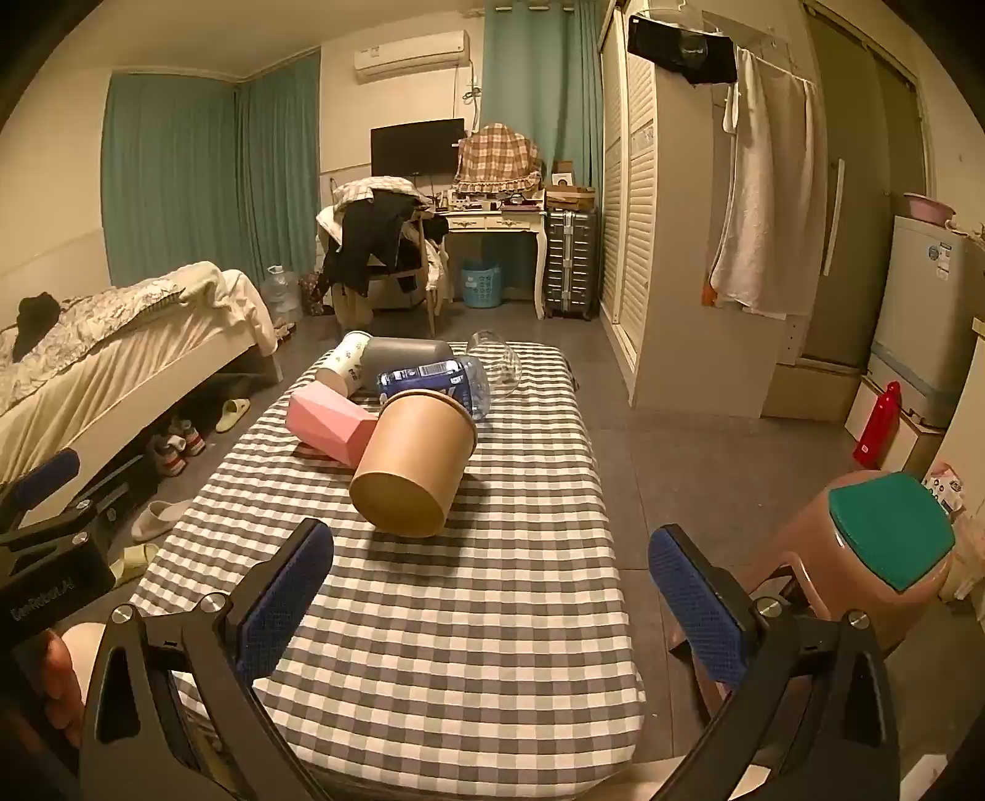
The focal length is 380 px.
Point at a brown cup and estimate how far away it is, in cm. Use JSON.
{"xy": [408, 474], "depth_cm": 24.1}
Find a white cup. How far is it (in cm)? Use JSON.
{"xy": [340, 374], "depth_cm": 42.9}
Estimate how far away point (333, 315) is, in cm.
263.5
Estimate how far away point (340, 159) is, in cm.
242.4
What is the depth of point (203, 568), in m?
0.23
